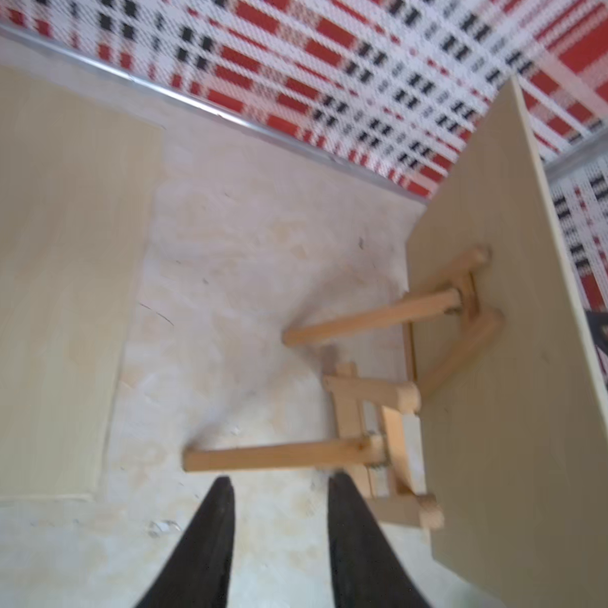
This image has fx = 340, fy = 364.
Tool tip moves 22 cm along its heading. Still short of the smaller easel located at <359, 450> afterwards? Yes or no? No
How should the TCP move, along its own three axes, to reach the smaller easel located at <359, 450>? 0.063 m right; 0.128 m down; 0.125 m forward
